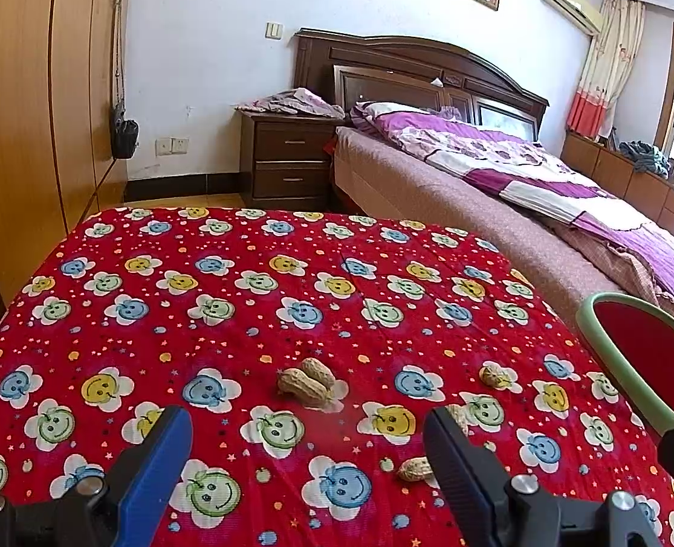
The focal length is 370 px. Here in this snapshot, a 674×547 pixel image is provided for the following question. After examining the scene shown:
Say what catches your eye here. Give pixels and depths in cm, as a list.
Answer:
- table [254,300]: 31.1 cm

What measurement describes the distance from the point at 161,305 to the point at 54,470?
0.167 metres

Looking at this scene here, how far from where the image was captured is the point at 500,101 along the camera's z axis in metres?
2.396

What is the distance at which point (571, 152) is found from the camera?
2873 millimetres

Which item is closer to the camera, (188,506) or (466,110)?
(188,506)

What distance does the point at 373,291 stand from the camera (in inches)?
13.95

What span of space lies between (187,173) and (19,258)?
5.125ft

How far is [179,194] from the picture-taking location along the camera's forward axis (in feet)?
6.327

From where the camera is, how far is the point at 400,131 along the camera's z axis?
1.613 meters

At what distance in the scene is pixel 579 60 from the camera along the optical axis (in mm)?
2474

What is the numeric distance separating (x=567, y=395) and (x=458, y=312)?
0.132 metres

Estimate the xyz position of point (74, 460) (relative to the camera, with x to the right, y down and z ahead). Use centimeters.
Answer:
(-15.0, 10.4, 15.3)

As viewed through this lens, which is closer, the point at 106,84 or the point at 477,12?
the point at 106,84

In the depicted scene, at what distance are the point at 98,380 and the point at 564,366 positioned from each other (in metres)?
0.386

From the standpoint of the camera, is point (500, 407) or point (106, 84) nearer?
point (500, 407)

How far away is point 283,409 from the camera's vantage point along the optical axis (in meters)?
0.219

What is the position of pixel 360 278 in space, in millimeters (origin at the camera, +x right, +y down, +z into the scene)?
(23, 5, 370)

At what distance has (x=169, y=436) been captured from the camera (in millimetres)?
87
